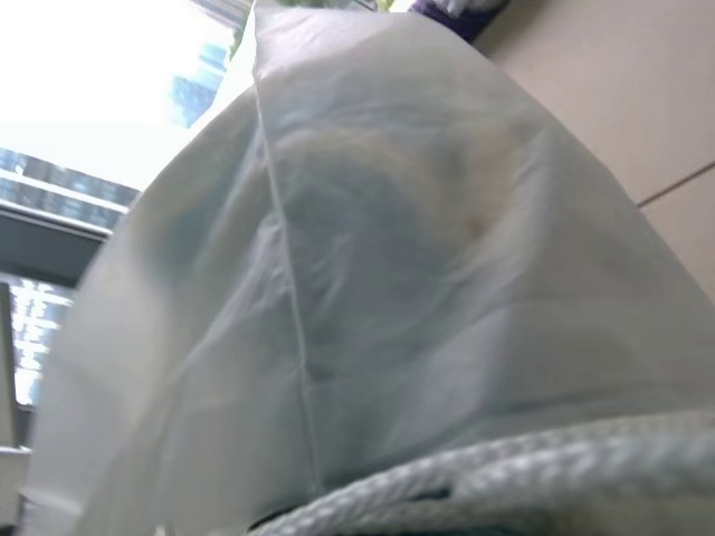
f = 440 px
1. Find the distance between the point at (x=571, y=443) and the camera.
3 inches
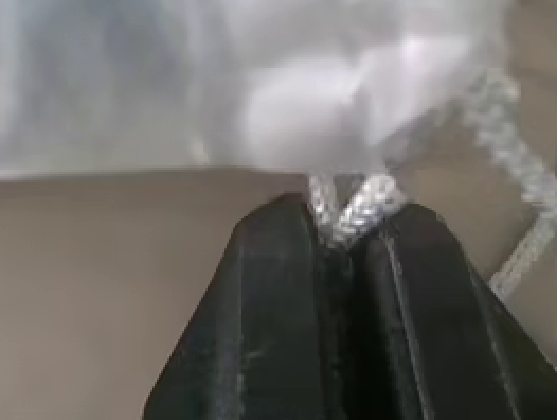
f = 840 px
2. Find the distance between the point at (x=306, y=300) and the camera.
3 inches
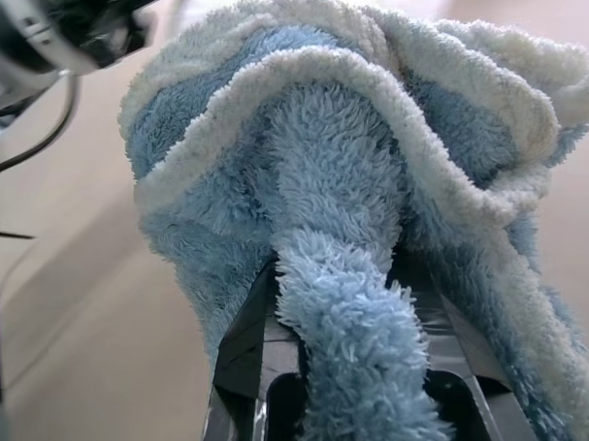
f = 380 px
3. Find the distance between the point at (x=522, y=198) and the camera.
3 inches
